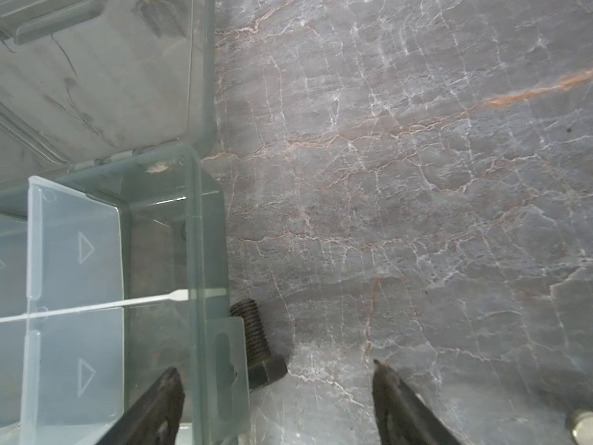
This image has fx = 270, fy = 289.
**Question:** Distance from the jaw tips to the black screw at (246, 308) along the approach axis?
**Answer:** 0.054 m

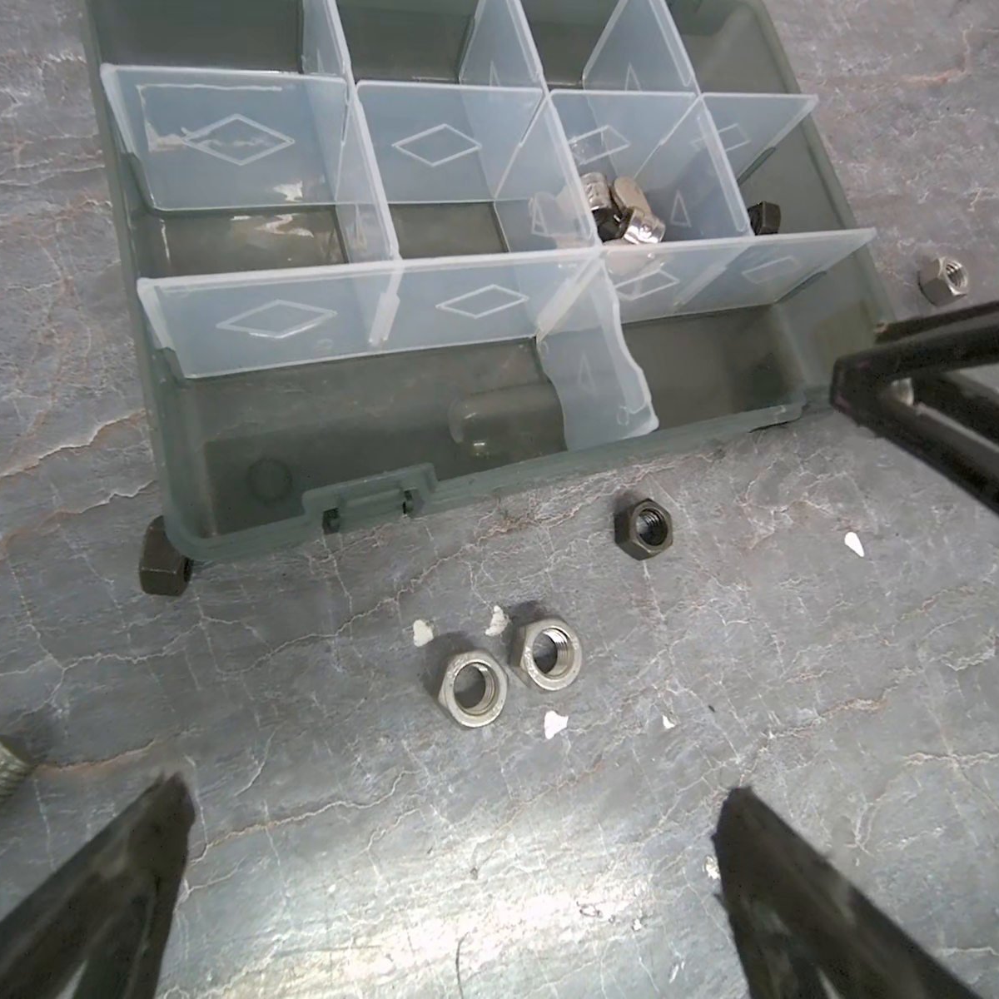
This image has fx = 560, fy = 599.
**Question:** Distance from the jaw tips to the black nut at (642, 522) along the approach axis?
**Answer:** 0.145 m

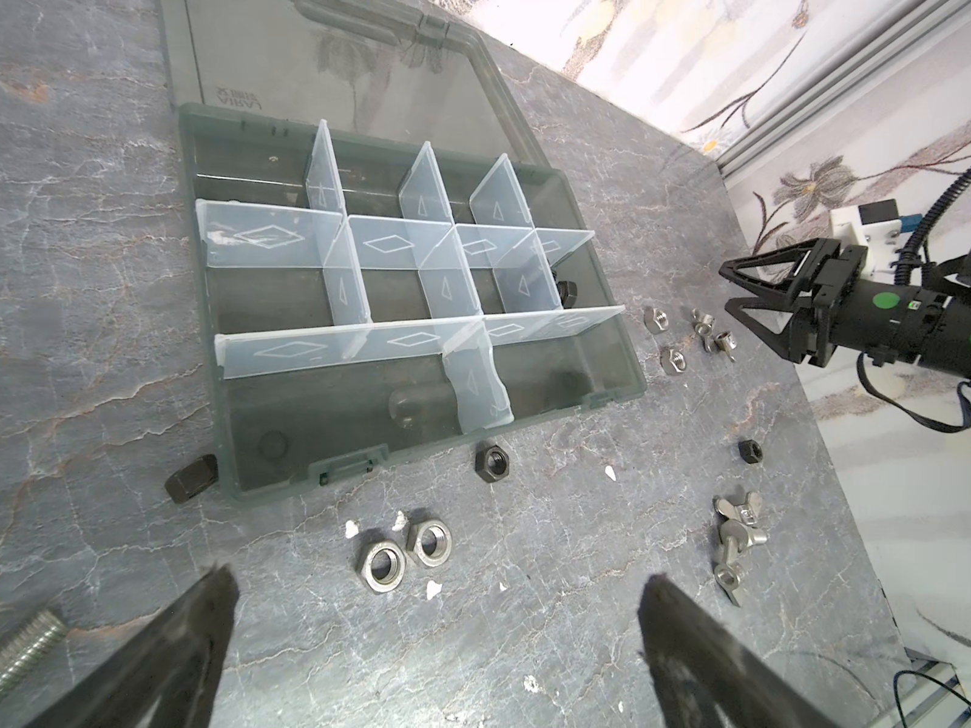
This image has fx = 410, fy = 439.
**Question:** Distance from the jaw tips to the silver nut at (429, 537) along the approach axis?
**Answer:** 0.114 m

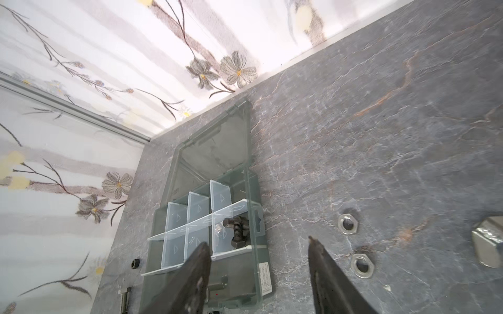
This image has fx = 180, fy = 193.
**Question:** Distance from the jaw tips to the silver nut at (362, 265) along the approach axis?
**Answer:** 0.071 m

